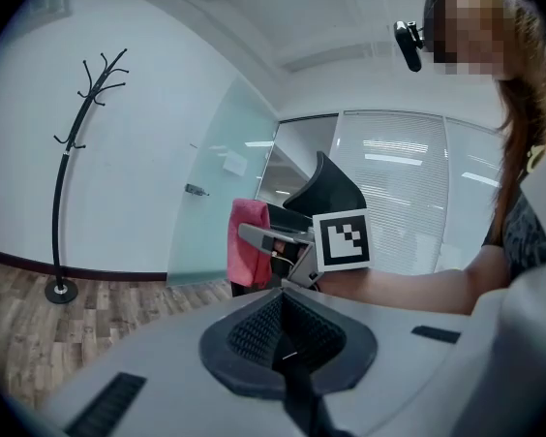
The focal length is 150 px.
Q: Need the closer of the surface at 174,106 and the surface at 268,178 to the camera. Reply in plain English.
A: Comparing the surface at 174,106 with the surface at 268,178, the nearer to the camera is the surface at 174,106.
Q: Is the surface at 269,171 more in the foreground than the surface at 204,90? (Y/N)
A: N.
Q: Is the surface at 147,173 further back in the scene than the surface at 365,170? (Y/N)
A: N.
